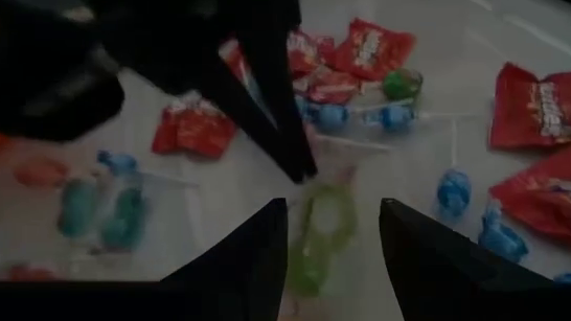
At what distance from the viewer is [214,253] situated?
69mm

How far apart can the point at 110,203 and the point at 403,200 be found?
212mm

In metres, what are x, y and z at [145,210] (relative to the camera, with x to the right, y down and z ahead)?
(-0.104, 0.037, 0.262)

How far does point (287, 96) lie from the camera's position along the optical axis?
0.12 m

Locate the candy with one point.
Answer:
[323, 224]

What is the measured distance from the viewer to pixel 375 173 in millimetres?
243

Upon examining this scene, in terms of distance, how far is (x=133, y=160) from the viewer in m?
0.28

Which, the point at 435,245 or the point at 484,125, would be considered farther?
the point at 484,125

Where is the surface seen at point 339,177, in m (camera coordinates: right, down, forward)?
(0.040, 0.012, 0.247)

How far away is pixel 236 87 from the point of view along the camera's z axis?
122mm

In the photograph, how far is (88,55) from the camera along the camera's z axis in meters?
0.14

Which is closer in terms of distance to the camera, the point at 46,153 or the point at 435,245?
the point at 435,245

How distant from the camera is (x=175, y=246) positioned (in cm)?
23.6

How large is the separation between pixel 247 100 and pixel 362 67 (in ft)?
0.72

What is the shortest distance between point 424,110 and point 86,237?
0.27 metres

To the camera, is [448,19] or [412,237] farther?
[448,19]

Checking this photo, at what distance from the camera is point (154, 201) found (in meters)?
0.27

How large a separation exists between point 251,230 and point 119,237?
19.9 centimetres
